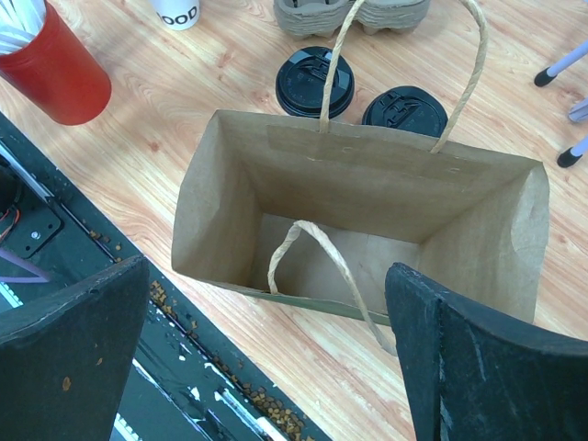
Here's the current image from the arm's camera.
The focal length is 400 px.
[INFO] paper bag in frame: yes
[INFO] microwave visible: no
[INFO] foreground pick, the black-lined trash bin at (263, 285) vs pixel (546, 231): not in frame
[INFO] d(pixel (31, 277), pixel (491, 80)) (cm): 68.3
[INFO] camera range gap pixel (377, 295) over pixel (446, 185) (cm): 18.6
